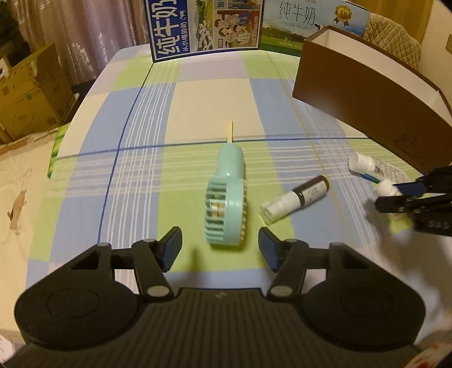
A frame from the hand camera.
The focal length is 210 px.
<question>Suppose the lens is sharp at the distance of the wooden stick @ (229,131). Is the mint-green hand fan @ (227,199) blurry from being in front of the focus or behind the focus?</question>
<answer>in front of the focus</answer>
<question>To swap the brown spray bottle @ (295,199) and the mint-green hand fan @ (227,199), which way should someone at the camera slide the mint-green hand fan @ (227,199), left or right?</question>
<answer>right</answer>
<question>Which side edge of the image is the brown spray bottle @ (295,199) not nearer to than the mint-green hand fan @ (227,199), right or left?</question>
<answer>left</answer>
